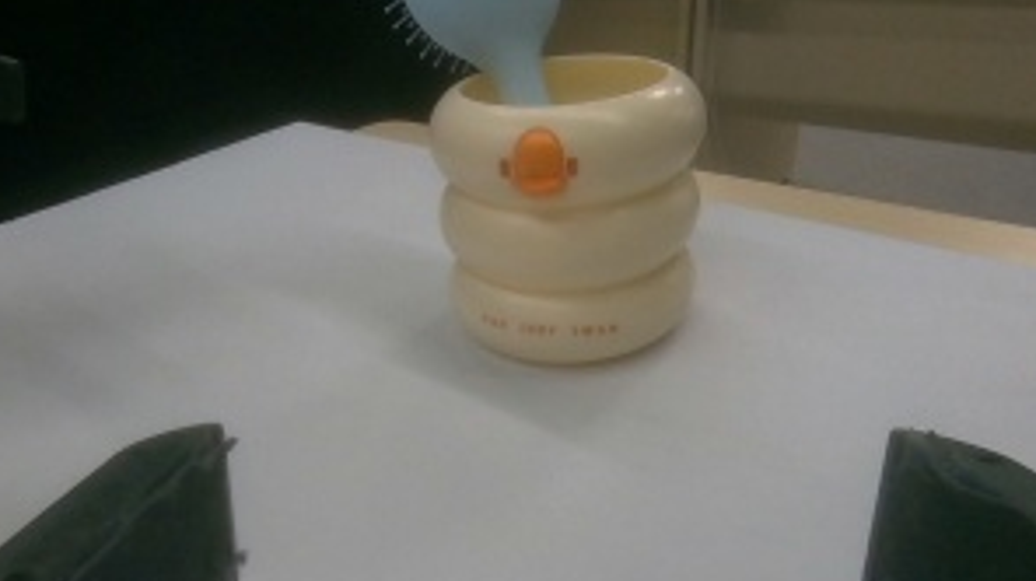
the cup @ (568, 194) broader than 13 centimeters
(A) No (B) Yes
A
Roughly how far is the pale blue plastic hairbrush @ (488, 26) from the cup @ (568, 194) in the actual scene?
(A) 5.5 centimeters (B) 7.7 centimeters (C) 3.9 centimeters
B
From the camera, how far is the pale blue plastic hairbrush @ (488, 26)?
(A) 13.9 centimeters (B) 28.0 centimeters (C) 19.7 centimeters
B
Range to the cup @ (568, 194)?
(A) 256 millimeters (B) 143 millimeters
A
